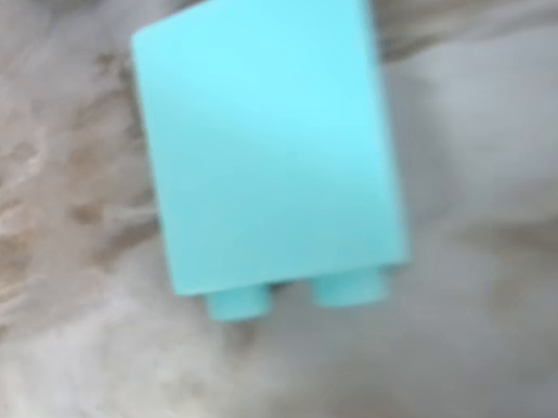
farther from camera: the point at <383, 199> or the point at <6, 263>?
(a) the point at <6, 263>
(b) the point at <383, 199>
Answer:
(a)
Could you figure out which of the point at <25, 6> and the light blue brick at <268, 125> is farther away?
(a) the point at <25, 6>
(b) the light blue brick at <268, 125>
Answer:
(a)
Can you estimate how far the point at <194, 236> is from the light blue brick at <268, 125>?
Answer:
0.018 m
Compute the depth of the point at <127, 332> in camera coordinates.
(a) 0.099 m
(b) 0.191 m
(c) 0.051 m
(d) 0.026 m
Answer:
(a)
Quick one: depth of the point at <156, 371>?
(a) 0.467 m
(b) 0.214 m
(c) 0.045 m
(d) 0.098 m
Answer:
(d)
depth from camera for the point at <129, 270>
(a) 0.258 m
(b) 0.099 m
(c) 0.061 m
(d) 0.160 m
Answer:
(b)
Give me the direct distance from the point at <129, 270> to the point at <127, 332>.
Answer:
0.011 m
